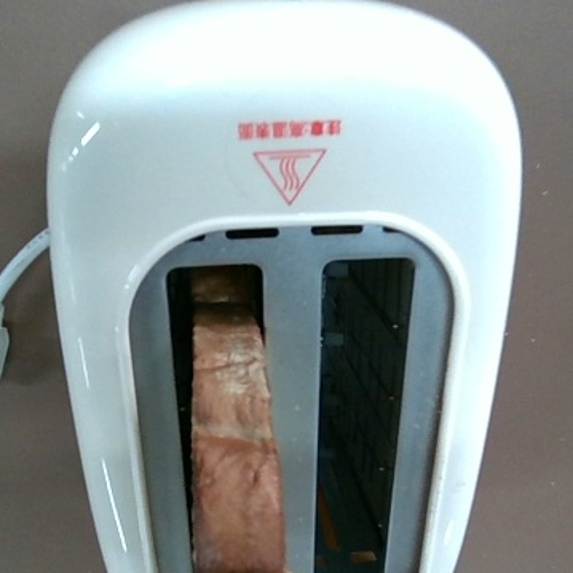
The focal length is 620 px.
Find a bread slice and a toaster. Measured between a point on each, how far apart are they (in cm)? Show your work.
Bread slice: pixel (233, 513), depth ≈ 12.5 cm
Toaster: pixel (286, 114), depth ≈ 14.2 cm
Offset across the image ≈ 8.8 cm
Depth offset = 14.2 − 12.5 = 1.7 cm
Straight-line distance = √(offset across the image² + depth offset²) = √(8.8² + 1.7²) = 9.0 cm
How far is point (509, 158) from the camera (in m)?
0.158
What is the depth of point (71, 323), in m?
0.163
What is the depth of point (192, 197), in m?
0.148
